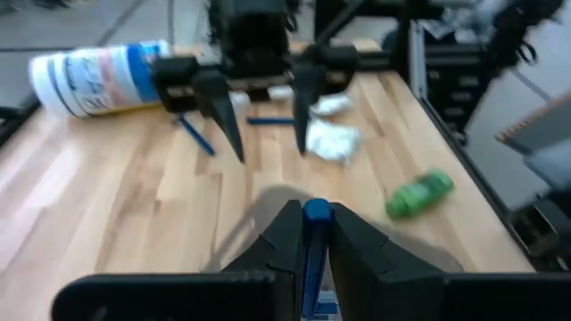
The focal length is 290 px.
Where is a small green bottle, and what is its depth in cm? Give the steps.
Location: (421, 193)
Endpoints: (411, 182), (426, 208)
Apparent size = sqrt((426 - 411)^2 + (208 - 182)^2) = 30 px
True size ≈ 3.6 cm
Distance from the camera = focal length * true size / apparent size = 290 * 3.6 / 30 = 34.8 cm
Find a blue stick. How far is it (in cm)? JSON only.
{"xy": [194, 134], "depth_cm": 47.8}
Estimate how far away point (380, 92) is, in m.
0.580
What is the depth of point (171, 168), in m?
0.430
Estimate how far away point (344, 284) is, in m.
0.079
